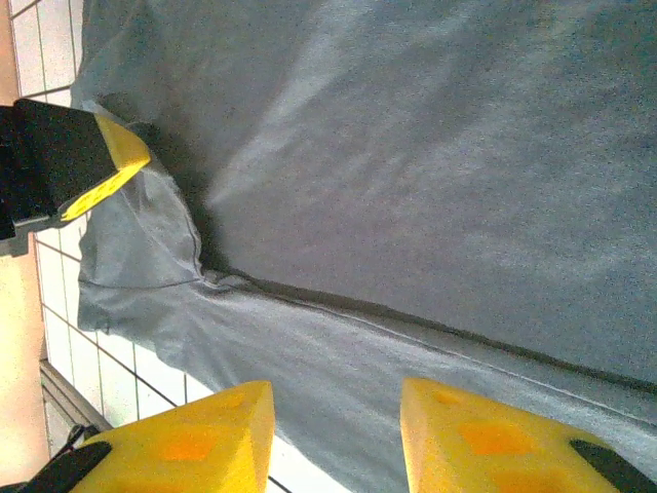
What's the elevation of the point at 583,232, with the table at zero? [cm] Its height is 0.0 cm.
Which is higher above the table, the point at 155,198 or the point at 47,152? The point at 47,152 is higher.
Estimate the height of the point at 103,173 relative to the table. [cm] Its height is 7.9 cm.
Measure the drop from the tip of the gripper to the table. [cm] The tips are 10.6 cm up.
